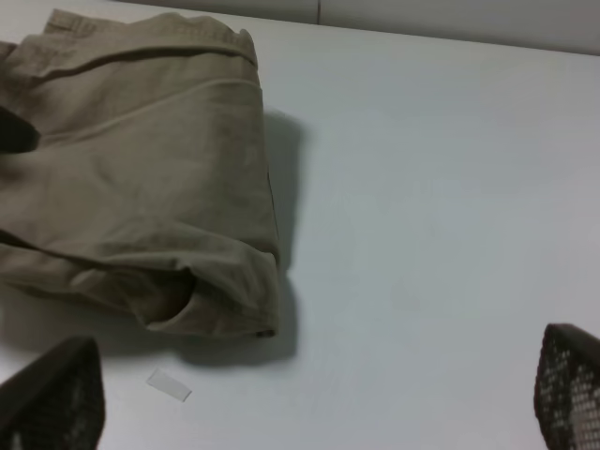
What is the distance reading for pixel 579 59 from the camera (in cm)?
62.0

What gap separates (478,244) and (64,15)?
0.388m

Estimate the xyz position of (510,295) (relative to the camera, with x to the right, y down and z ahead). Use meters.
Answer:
(0.159, 0.050, 0.427)

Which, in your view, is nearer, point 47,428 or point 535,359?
point 47,428

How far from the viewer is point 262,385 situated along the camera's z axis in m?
0.379

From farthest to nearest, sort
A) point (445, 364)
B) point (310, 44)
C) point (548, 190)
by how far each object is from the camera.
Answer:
point (310, 44)
point (548, 190)
point (445, 364)

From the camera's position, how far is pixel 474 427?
0.364 meters

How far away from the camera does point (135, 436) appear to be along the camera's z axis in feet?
1.165

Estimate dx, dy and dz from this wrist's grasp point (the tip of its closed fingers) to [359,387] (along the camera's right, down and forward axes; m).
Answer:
(0.036, 0.076, 0.260)

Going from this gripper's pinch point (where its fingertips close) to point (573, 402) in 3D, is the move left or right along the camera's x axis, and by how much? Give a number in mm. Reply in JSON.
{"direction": "right", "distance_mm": 47}

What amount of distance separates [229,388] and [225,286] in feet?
0.252

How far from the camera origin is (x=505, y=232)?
1.530 feet

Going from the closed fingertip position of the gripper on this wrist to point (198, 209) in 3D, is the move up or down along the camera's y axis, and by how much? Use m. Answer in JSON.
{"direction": "up", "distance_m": 0.044}

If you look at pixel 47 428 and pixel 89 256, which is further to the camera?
pixel 89 256

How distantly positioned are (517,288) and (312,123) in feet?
0.793

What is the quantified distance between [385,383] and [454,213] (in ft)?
0.553

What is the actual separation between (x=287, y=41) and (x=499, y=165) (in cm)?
27.1

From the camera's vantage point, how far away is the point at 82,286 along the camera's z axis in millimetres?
343

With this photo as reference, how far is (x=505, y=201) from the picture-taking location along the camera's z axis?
487 millimetres

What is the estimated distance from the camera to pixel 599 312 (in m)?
0.418

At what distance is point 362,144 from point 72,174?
0.262m

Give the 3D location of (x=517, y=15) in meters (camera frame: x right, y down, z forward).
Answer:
(0.236, -0.230, 0.616)

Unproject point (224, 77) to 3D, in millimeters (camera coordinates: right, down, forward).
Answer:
(-58, -119, 446)

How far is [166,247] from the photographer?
0.346 meters

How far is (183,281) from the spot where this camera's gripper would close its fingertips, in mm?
246

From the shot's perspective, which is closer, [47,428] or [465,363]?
[47,428]

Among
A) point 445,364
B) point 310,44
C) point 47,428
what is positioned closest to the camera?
point 47,428
